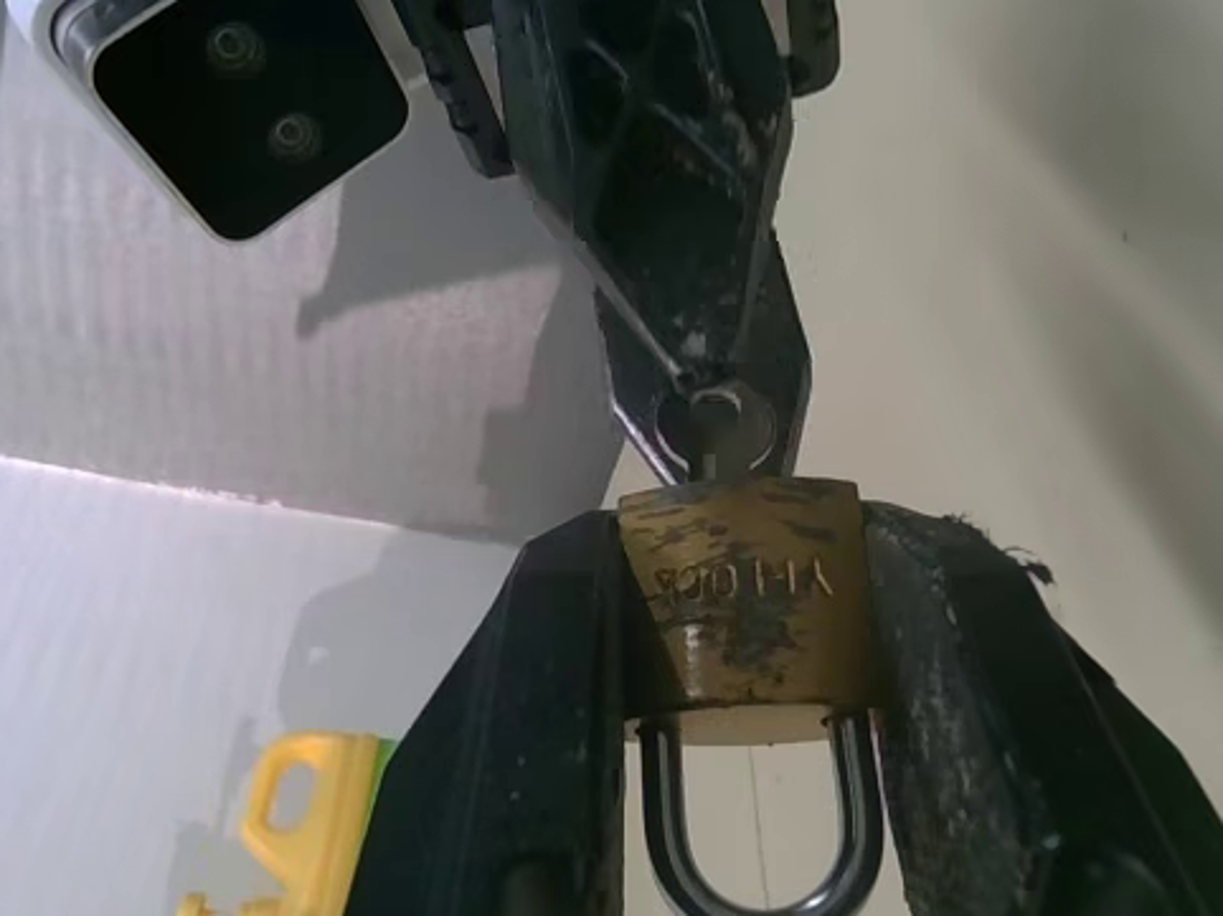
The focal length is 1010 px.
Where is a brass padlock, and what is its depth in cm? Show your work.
Pixel: (752, 635)
Edges: (640, 620), (868, 601)
Size in the image = √((868 − 640)² + (620 − 601)²) = 229 px
Actual size ≈ 2.0 cm
Depth = focal length × actual size / size in the image = 1010 × 2.0 / 229 = 8.8 cm
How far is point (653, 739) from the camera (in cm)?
9.0
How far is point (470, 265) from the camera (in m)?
0.683
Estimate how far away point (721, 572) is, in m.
0.089
